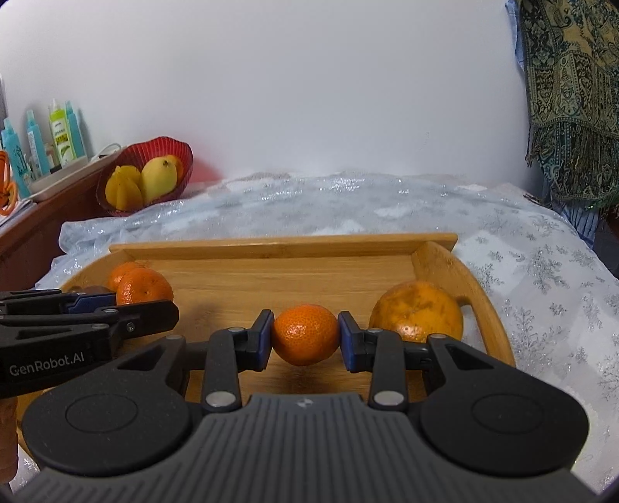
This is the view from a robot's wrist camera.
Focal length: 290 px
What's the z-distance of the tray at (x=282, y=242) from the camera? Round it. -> Approx. 25 centimetres
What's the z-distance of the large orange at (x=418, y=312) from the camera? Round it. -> Approx. 13 centimetres
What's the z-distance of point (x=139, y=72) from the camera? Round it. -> Approx. 51 centimetres
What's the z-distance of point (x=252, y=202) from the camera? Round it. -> Approx. 42 centimetres
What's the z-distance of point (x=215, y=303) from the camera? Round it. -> Approx. 22 centimetres
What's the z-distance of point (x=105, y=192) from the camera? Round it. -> Approx. 46 centimetres
